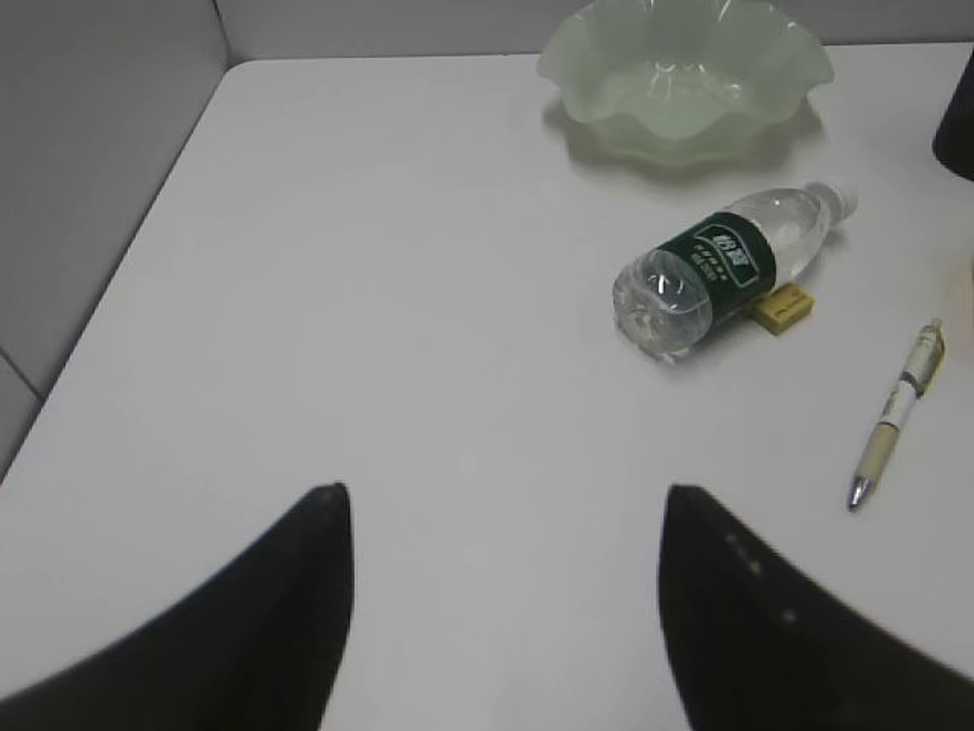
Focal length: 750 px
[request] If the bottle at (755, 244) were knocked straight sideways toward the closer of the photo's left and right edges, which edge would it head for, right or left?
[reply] Right
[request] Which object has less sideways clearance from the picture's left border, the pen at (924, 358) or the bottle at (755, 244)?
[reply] The bottle
